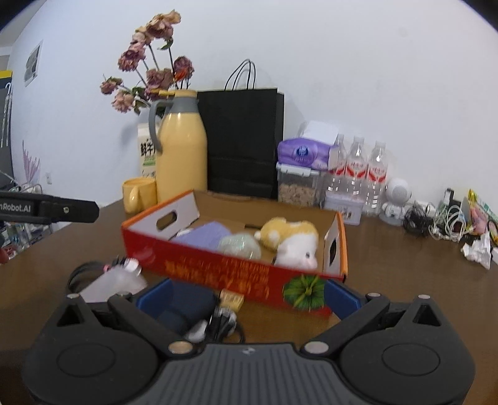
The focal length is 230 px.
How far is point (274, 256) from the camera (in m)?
0.38
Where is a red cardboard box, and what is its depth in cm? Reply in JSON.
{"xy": [218, 268], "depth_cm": 28.4}
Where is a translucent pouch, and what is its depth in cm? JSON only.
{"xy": [115, 280], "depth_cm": 23.1}
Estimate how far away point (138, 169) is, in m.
0.88
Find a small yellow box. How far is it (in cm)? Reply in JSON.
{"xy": [232, 299], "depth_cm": 28.3}
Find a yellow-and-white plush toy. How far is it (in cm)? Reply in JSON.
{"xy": [293, 240], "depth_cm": 35.3}
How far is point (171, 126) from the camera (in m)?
0.50
